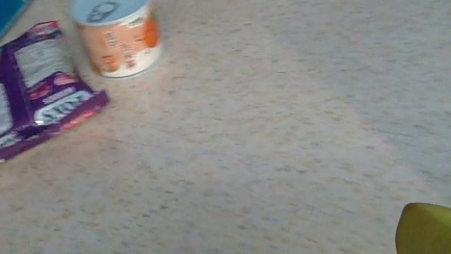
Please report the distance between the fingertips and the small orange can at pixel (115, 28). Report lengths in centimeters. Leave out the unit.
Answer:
26.5
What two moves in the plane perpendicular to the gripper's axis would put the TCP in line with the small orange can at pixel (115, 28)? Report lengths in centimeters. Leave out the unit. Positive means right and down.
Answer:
[-6.7, 4.6]
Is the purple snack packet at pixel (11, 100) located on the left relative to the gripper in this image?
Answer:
yep
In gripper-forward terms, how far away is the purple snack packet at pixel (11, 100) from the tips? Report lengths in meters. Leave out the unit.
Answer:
0.215
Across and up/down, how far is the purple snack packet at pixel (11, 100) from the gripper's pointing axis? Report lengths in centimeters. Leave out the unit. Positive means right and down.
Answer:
[-15.0, 9.5]
